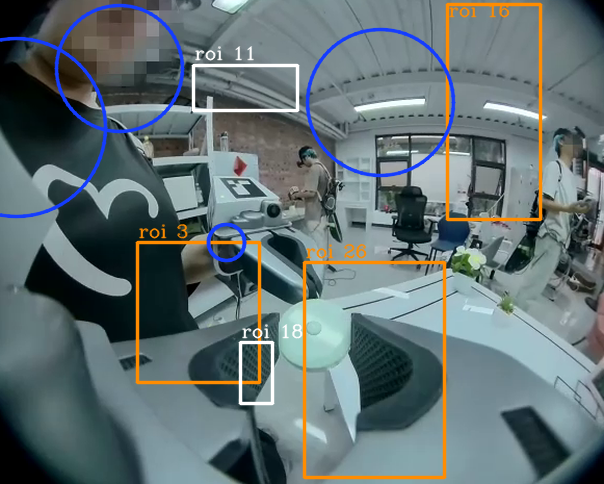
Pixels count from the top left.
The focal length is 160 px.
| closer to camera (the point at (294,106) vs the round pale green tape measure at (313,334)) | round pale green tape measure at (313,334) |
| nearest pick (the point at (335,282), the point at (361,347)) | point at (361,347) |
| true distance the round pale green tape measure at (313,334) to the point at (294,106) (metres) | 3.09 |
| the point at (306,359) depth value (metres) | 0.10 |
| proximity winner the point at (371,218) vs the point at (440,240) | point at (440,240) |
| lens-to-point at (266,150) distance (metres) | 2.38 |
